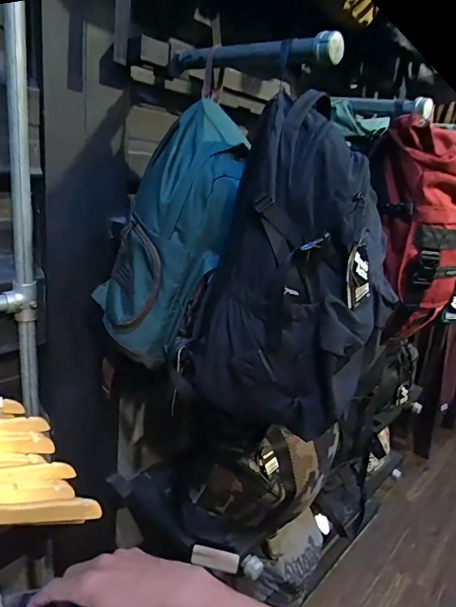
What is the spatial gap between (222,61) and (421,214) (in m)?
0.449

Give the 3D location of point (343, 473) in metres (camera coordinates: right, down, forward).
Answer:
(0.387, 0.568, 1.377)

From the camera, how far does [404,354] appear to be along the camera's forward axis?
1.538 metres

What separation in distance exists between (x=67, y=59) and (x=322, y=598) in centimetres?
184.1

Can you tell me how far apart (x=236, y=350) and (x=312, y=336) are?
0.107 m

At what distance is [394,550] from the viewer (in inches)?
72.07

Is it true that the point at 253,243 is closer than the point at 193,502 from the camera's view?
Yes

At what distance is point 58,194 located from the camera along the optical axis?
77.5 centimetres

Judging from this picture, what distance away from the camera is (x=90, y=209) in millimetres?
826

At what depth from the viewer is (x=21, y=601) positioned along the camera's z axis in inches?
16.47

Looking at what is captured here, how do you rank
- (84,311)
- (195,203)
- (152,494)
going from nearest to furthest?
1. (195,203)
2. (84,311)
3. (152,494)

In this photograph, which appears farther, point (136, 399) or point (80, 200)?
point (136, 399)

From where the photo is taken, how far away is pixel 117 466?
1115mm

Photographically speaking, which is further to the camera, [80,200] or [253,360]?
[80,200]

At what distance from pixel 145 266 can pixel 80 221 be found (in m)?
0.233

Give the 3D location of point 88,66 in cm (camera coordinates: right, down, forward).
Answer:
(-25.4, -43.0, 74.6)

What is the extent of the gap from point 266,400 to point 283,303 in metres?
0.151

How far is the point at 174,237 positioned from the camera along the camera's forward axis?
66.0 centimetres

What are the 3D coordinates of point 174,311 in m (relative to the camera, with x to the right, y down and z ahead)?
(-0.091, 0.013, 0.692)

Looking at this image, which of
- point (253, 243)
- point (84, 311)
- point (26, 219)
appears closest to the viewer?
point (253, 243)

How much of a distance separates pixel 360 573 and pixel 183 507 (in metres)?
1.208

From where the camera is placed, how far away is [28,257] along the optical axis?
735mm

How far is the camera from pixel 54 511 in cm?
52.5
